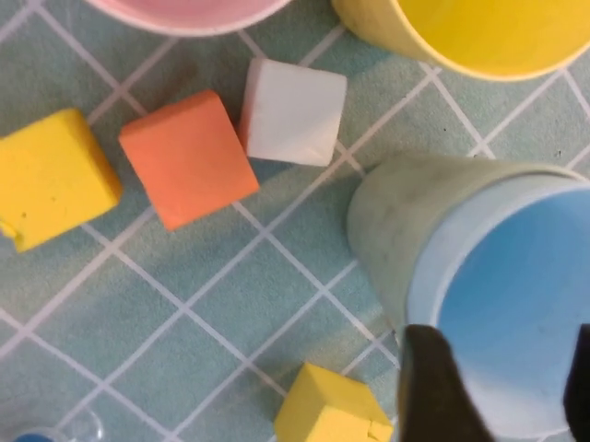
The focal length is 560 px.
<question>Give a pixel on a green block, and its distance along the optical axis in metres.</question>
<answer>Not visible</answer>
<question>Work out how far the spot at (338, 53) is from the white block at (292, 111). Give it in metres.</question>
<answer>0.042</answer>
